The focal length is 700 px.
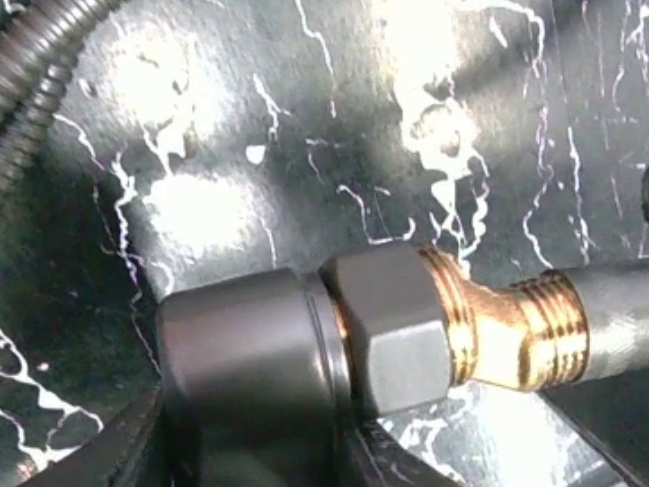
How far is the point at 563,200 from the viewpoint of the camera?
0.893 ft

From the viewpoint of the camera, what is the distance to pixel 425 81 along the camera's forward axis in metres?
0.235

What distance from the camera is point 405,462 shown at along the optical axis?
0.325 feet

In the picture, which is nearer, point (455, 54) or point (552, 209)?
point (455, 54)

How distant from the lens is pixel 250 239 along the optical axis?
0.734ft

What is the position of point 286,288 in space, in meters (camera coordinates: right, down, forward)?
(-0.006, 0.007, 0.111)

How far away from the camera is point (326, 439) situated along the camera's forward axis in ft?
0.375

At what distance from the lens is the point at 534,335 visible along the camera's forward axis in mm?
123

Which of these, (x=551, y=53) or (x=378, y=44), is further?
(x=551, y=53)

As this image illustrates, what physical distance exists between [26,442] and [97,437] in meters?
0.124

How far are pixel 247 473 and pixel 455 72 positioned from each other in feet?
0.542

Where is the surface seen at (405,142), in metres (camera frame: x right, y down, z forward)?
(0.026, -0.033, 0.238)

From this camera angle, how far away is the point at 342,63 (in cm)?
22.2

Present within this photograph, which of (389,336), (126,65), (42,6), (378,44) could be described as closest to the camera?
(389,336)

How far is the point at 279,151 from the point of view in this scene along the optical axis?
221 millimetres

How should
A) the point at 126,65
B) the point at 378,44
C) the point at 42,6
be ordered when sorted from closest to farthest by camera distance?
the point at 42,6 < the point at 126,65 < the point at 378,44

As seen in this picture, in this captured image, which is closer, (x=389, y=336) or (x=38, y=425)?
(x=389, y=336)

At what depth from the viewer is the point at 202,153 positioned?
0.210m

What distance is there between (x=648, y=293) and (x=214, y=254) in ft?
0.426

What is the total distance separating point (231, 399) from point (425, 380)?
0.104ft

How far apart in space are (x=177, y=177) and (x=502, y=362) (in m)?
0.121

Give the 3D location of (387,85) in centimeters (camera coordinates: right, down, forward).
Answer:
(1.9, -5.0, 23.0)

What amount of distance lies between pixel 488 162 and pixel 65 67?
0.145 metres
